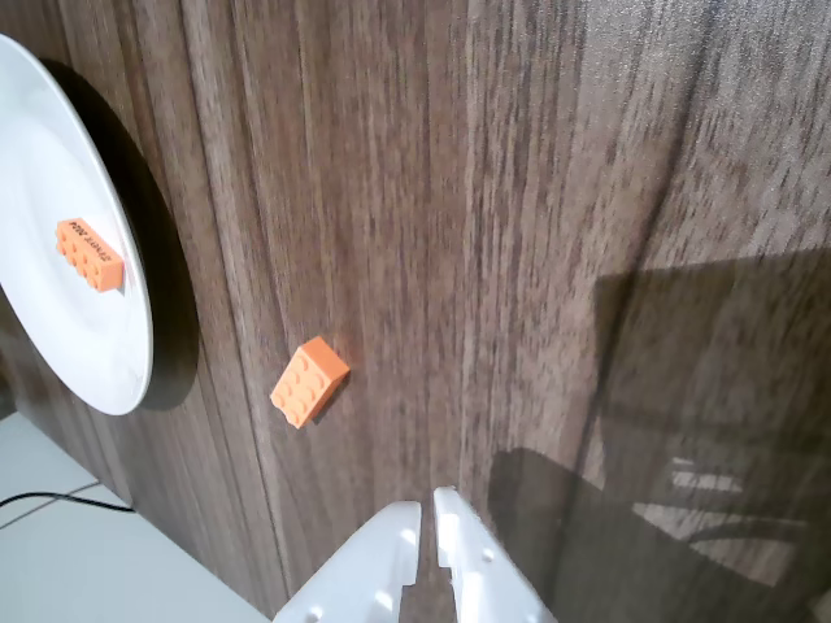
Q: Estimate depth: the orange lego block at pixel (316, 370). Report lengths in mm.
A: around 158mm
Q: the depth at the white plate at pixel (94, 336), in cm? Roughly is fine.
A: around 27cm
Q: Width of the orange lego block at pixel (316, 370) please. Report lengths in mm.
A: around 19mm
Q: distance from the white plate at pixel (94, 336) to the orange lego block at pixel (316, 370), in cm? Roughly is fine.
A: around 19cm
